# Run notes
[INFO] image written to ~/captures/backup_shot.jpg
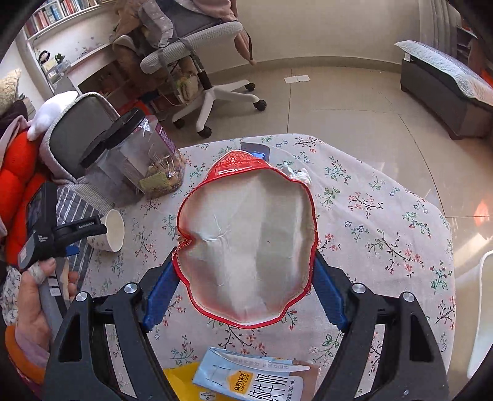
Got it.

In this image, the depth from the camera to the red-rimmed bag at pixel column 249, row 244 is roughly 9.6 cm.
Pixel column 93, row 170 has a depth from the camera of 27.8 cm.
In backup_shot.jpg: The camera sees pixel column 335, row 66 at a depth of 110.0 cm.
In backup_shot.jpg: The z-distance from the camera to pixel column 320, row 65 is 113.4 cm.
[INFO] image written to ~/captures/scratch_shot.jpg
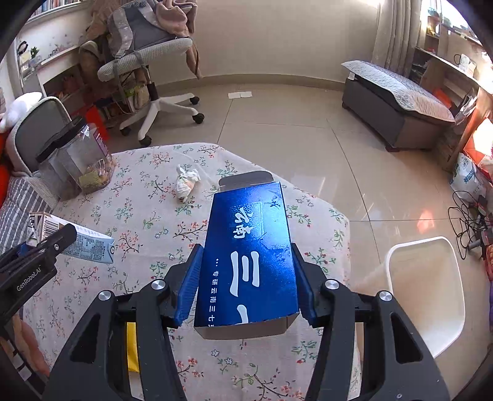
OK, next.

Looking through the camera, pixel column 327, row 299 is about 6.8 cm away.
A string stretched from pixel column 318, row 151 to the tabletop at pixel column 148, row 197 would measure 72.1 cm.
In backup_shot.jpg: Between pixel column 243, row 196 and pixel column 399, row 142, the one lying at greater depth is pixel column 399, row 142.
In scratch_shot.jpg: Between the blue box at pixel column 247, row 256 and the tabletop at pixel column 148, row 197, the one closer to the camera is the blue box.
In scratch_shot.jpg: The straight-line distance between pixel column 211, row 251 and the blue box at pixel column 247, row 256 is 2.3 cm.
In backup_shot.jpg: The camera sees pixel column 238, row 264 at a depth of 9.5 cm.
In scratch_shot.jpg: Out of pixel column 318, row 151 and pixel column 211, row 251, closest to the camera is pixel column 211, row 251.
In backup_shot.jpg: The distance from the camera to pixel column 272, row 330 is 17.3 cm.
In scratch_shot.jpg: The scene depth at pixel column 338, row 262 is 21.5 cm.
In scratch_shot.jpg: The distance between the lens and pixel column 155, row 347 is 4.1 cm.
